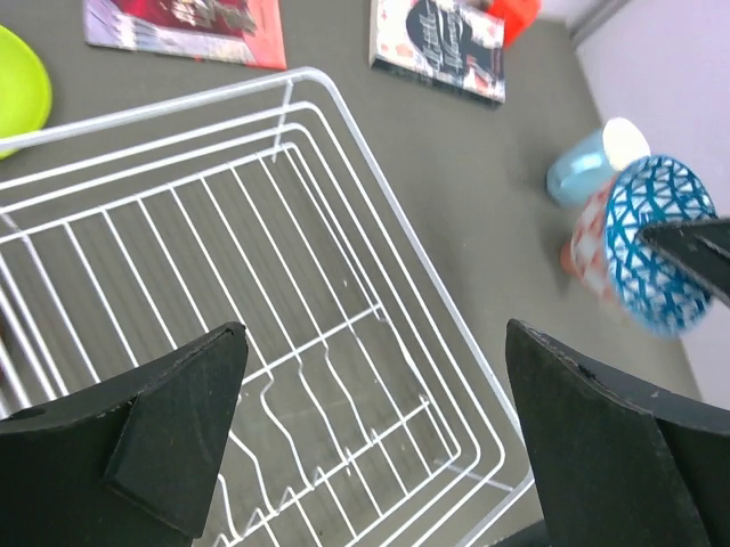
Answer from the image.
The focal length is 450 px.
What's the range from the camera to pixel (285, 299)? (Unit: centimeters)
44.3 cm.
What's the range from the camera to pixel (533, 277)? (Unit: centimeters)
58.3 cm.
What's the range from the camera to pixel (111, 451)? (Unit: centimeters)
7.5 cm.
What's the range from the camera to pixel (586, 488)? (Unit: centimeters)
9.1 cm.
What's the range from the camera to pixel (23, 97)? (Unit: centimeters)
38.9 cm.
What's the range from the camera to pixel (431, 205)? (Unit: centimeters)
54.8 cm.
